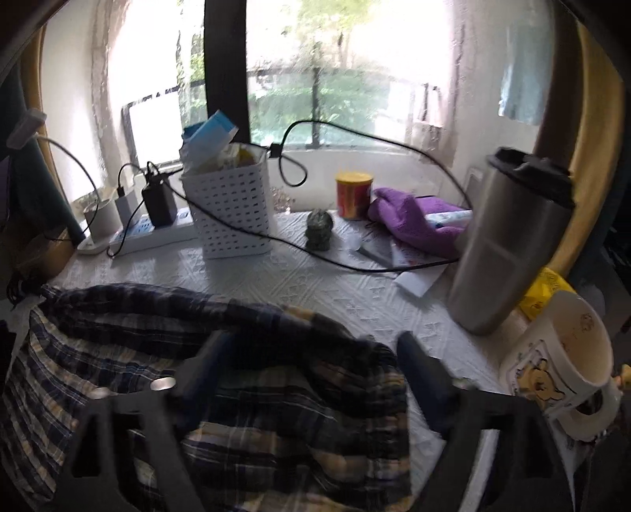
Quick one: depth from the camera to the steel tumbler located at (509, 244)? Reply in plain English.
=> Roughly 5.2 inches from the viewpoint.
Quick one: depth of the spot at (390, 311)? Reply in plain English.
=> Roughly 8.8 inches from the viewpoint.
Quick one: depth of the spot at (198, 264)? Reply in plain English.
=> Roughly 11.3 inches from the viewpoint.
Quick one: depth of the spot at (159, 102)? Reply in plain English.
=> Roughly 47.2 inches from the viewpoint.
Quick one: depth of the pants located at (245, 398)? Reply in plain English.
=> Roughly 5.2 inches from the viewpoint.
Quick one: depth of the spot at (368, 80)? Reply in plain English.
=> Roughly 50.9 inches from the viewpoint.
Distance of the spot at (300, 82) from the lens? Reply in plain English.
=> I'd say 50.4 inches.
